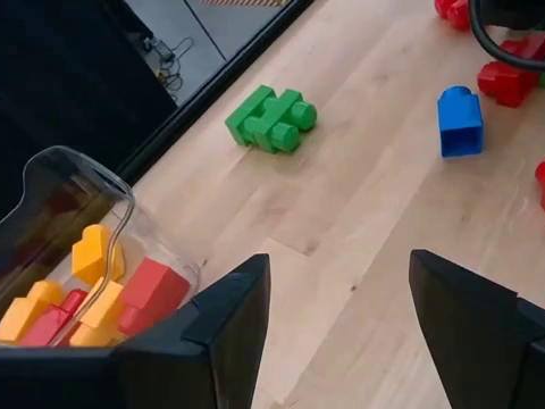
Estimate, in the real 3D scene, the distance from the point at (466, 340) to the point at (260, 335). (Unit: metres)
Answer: 0.049 m
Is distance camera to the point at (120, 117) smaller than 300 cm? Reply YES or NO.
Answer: YES
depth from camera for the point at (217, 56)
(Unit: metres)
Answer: 2.560 m
